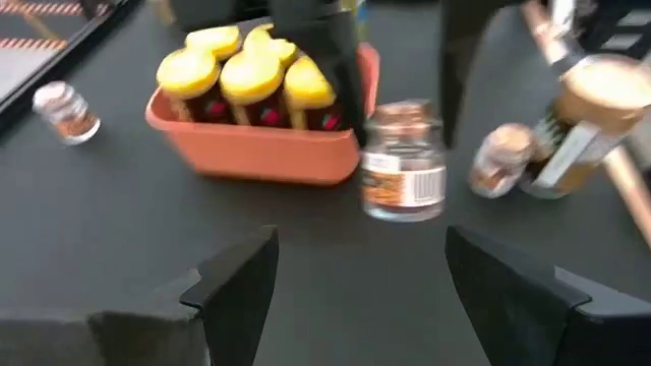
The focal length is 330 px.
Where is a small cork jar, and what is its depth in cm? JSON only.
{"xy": [502, 157], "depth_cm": 28.2}
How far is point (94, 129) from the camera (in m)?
0.396
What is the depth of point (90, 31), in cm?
52.4
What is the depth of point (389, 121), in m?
0.165
